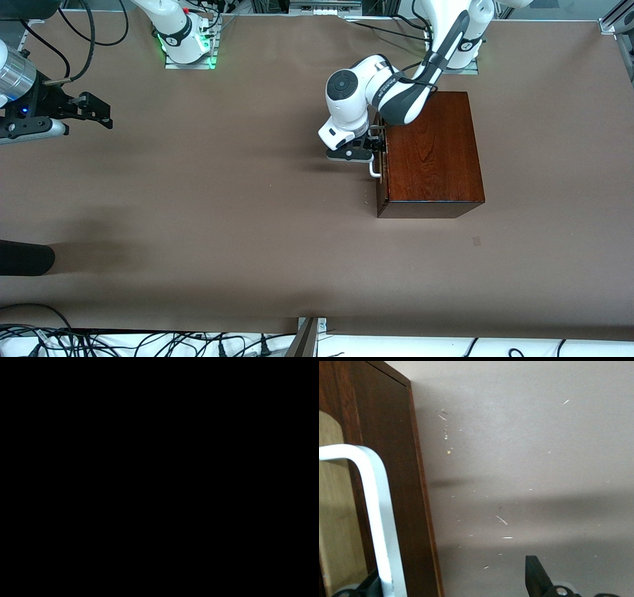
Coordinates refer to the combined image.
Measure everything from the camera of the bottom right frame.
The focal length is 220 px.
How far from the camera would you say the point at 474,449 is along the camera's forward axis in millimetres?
256

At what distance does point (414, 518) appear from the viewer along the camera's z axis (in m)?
0.23

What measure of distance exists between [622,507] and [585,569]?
3.20 inches

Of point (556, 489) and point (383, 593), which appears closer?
point (383, 593)

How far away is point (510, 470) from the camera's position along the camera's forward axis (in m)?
0.25

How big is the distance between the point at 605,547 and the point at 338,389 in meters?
0.29

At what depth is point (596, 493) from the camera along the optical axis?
9.23 inches

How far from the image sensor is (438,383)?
25.6 centimetres

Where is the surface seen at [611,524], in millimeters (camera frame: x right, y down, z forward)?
(147, 50, 235)

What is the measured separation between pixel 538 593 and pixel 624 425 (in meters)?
0.20

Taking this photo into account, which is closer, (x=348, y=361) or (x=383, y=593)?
(x=383, y=593)

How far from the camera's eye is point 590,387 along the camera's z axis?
0.23 meters

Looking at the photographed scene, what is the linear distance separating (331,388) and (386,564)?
12.0 centimetres

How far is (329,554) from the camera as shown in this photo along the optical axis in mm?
121

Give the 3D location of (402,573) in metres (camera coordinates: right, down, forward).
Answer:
(-0.045, 0.057, 0.130)

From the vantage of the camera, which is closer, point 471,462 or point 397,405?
point 397,405

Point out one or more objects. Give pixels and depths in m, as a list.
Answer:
- white handle (378, 530): 0.117 m

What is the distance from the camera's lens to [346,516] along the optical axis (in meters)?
0.14
